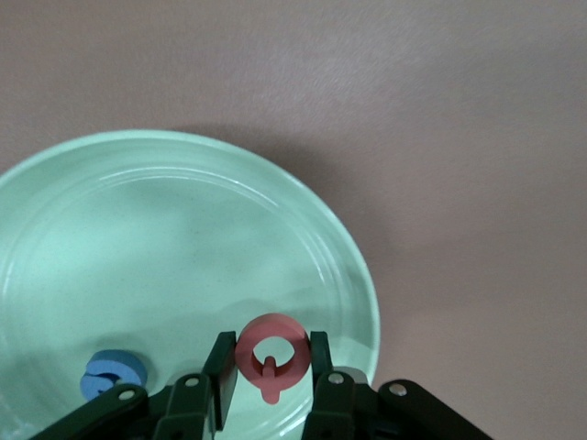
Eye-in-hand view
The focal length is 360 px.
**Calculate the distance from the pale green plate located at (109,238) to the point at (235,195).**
They're about 6.4 centimeters apart.

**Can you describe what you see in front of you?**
A black gripper is holding a small ring-shaped piece with a short tab over a round, pale green dish, which also has a small blue piece on it and rests on a plain surface.

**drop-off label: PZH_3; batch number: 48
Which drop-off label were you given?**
PZH_3

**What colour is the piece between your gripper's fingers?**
Pinkish red

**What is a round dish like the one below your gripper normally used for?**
Serving or holding food

